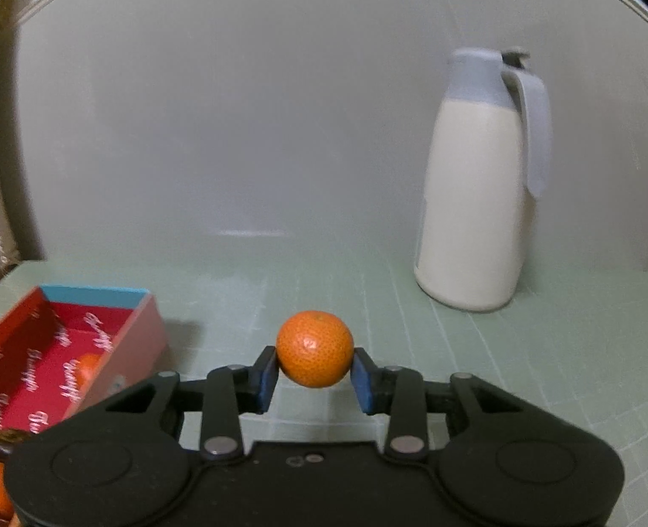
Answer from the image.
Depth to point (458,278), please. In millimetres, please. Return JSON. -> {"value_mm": 294}
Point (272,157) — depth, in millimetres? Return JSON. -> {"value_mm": 385}
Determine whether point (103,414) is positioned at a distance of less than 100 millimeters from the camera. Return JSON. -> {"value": true}
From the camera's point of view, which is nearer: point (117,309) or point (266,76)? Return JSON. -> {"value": "point (117,309)"}
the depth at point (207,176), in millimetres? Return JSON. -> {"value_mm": 399}
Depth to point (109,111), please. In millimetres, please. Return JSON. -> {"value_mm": 358}
